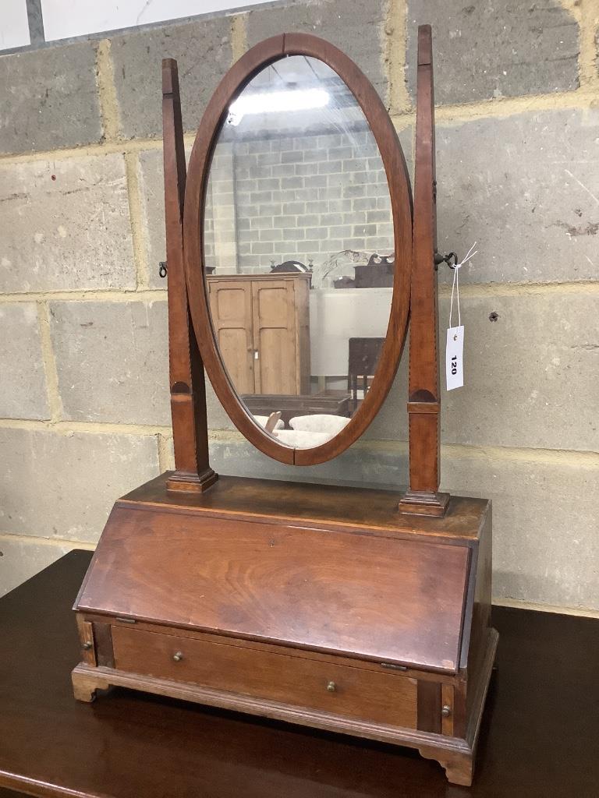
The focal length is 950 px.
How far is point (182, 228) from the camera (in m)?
1.171
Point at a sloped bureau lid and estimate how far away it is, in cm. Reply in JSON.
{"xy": [284, 584], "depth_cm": 107.6}
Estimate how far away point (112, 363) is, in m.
1.504
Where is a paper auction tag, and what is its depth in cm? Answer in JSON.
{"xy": [455, 358], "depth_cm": 116.8}
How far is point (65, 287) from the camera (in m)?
1.508
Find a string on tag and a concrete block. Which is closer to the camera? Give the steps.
String on tag: pixel (458, 285), depth ≈ 126.4 cm
Concrete block: pixel (112, 361), depth ≈ 150.3 cm
Depths: 126.4 < 150.3
Answer: string on tag
